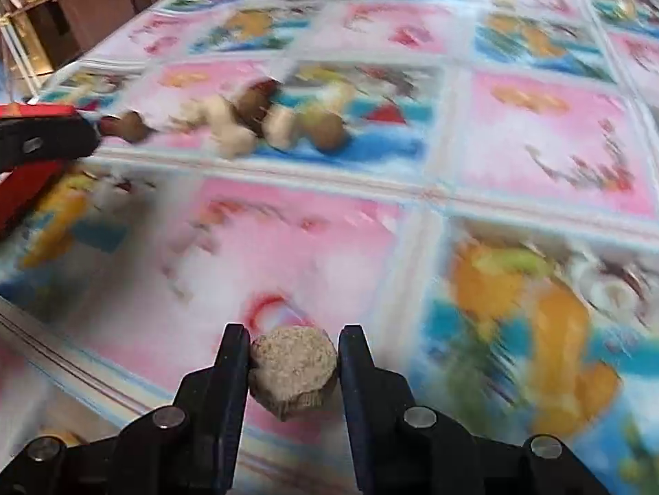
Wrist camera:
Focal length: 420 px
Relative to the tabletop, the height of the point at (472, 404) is 0.000m.
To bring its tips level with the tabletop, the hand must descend 0.032m.
